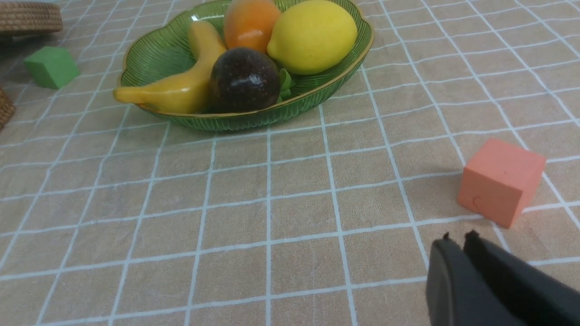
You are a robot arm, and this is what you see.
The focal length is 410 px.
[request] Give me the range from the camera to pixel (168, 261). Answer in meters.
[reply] About 0.276 meters.
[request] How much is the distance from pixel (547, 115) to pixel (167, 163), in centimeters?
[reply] 31.0 centimeters
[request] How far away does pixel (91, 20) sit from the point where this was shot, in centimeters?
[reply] Roughly 62.1 centimeters from the viewpoint.
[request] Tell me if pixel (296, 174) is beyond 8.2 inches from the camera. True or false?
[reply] True.
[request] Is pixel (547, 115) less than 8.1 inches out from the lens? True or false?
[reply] False.
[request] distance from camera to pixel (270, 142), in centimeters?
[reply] That's 35.0 centimeters.
